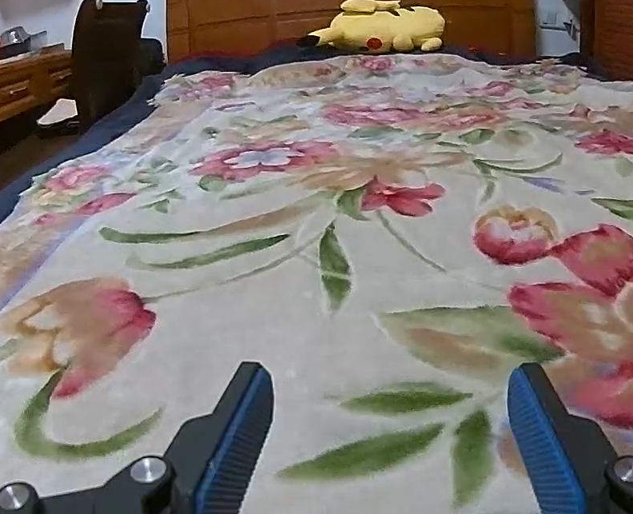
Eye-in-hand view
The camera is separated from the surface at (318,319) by 32.6 centimeters.
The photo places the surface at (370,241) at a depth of 42.9 centimeters.
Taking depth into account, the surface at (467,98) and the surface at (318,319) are 91.9 centimeters apart.
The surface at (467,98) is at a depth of 107.1 centimeters.
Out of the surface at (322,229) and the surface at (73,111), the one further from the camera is the surface at (73,111).
